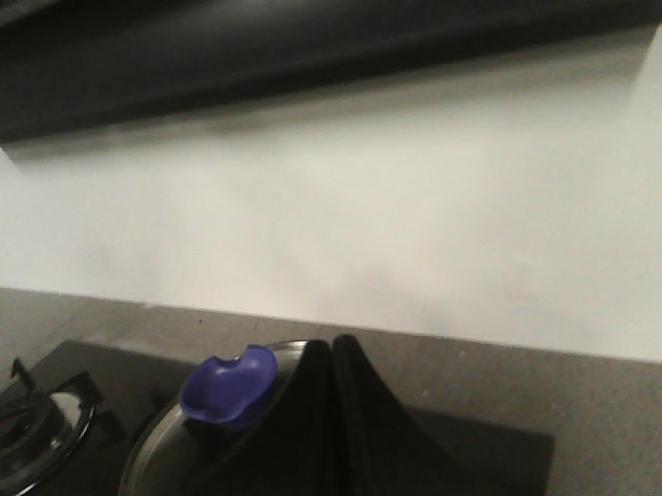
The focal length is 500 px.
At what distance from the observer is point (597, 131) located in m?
0.402

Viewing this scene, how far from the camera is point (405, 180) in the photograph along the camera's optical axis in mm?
498

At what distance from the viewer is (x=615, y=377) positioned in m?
0.470

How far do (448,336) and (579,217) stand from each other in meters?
0.208

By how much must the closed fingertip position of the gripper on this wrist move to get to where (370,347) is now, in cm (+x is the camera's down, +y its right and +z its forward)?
(10.0, 4.2, 48.9)

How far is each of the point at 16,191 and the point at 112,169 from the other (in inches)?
10.15

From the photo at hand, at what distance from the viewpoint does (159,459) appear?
33.7cm

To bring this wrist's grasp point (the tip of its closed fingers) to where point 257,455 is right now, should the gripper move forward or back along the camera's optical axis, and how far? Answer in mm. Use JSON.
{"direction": "back", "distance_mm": 48}

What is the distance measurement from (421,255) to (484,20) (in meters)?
0.255

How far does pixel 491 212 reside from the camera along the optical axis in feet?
1.559

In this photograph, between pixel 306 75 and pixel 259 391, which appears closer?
pixel 259 391

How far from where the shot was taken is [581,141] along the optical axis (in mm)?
410

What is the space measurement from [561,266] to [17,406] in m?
0.658

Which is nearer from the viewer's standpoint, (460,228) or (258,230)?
(460,228)

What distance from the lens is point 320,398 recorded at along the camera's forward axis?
85mm

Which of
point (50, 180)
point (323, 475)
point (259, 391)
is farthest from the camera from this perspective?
point (50, 180)

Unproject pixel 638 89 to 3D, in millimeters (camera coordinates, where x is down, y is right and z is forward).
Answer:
(-109, 223, 374)

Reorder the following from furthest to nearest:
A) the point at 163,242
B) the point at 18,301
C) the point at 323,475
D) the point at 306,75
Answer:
the point at 18,301 > the point at 163,242 > the point at 306,75 > the point at 323,475

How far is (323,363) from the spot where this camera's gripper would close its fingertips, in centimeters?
2.2

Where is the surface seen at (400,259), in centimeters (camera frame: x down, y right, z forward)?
(2.5, 7.2, 55.4)

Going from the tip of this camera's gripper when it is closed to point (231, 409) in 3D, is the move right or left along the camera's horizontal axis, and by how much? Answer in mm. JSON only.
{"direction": "left", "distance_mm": 66}

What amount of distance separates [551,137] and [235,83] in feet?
0.905

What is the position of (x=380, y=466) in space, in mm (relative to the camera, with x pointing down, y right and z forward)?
(29, 6, 65)

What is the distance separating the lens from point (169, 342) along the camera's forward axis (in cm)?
73.8

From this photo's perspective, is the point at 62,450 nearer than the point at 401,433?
No

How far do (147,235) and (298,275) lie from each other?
0.823 ft

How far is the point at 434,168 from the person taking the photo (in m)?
0.479
